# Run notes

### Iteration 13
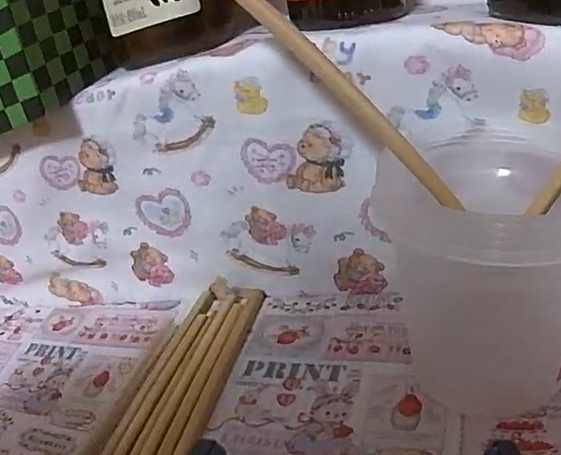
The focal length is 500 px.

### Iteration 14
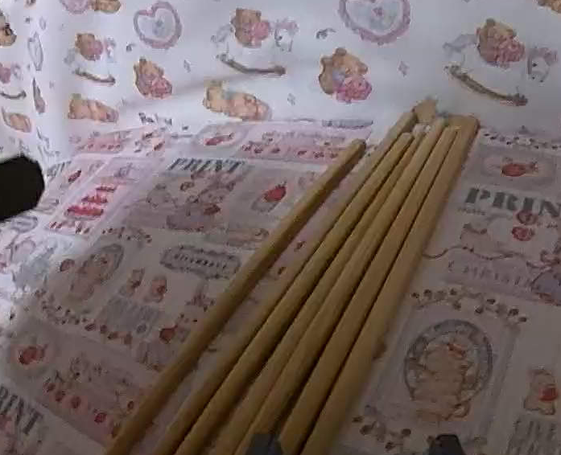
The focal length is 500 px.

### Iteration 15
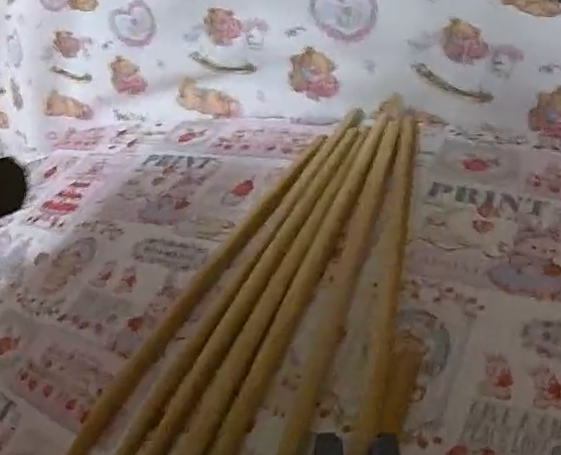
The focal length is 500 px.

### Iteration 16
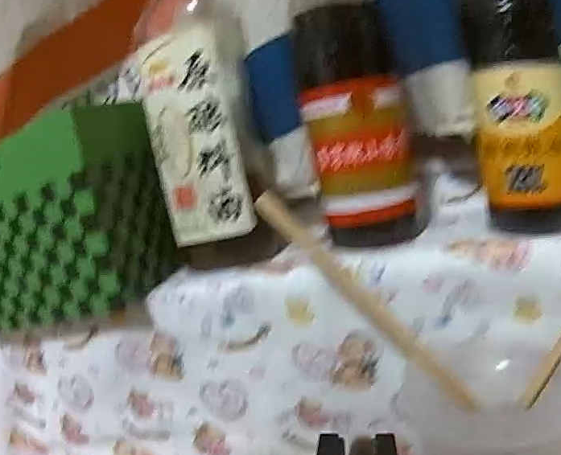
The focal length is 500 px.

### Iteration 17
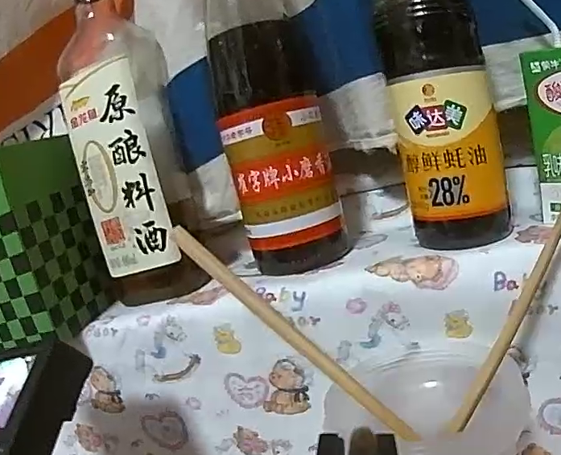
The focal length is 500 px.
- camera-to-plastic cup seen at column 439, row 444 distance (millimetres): 168
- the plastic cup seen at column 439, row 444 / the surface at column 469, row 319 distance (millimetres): 97
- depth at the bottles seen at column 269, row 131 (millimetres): 279
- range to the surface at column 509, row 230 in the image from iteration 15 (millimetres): 181
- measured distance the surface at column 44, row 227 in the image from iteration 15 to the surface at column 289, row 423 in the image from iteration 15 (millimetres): 209
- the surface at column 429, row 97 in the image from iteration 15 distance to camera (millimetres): 246
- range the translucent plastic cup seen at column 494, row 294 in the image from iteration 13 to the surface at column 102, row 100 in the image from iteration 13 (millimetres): 216
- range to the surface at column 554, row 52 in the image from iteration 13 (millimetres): 184
